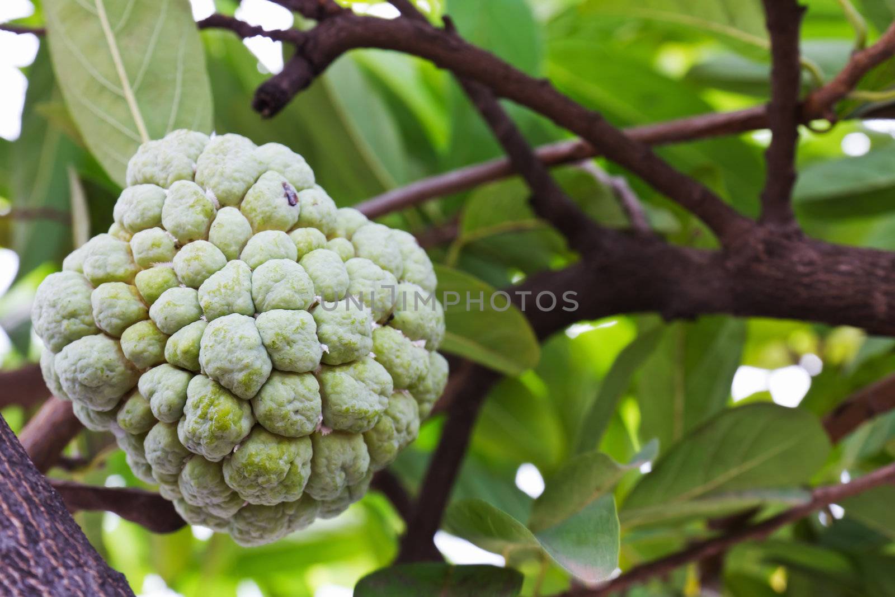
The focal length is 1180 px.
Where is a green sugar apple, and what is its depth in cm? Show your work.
Pixel: (244, 335)
Opposite edges: (114, 213), (383, 467)
Size in pixels = √((383 − 114)² + (467 − 213)²) = 370 px
Physical size ≈ 7.8 cm
Depth = focal length × physical size ÷ size in pixels = 1180 × 7.8 ÷ 370 = 24.9 cm
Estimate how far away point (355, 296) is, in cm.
24.9
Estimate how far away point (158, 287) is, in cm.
24.6
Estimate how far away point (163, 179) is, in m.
0.258
